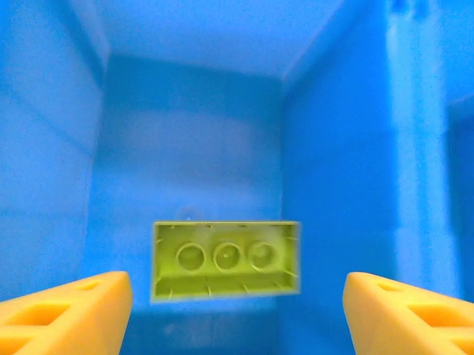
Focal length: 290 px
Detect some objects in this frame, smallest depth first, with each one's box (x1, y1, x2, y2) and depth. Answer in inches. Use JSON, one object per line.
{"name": "blue plastic bin", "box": [0, 0, 474, 355], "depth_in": 4.7}
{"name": "green toy brick", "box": [151, 221, 300, 302], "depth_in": 6.7}

